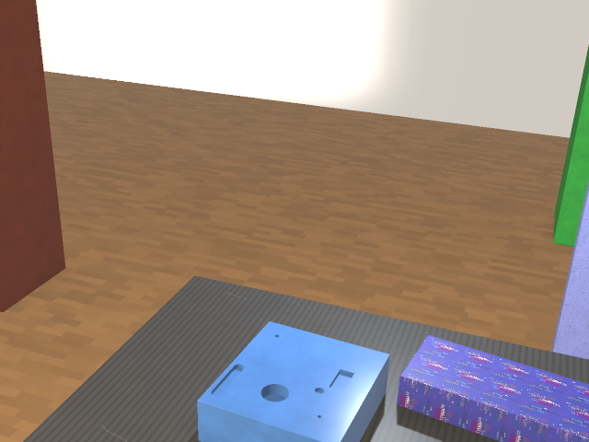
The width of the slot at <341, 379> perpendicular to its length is 20 mm.
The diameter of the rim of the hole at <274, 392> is 36 mm.
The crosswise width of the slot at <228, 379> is 15 mm.
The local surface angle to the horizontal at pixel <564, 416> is 0°.
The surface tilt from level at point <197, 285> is 0°.
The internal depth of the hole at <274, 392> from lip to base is 17 mm.
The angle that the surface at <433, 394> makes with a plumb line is 0°.
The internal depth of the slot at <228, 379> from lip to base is 6 mm.
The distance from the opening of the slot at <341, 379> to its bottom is 5 mm.
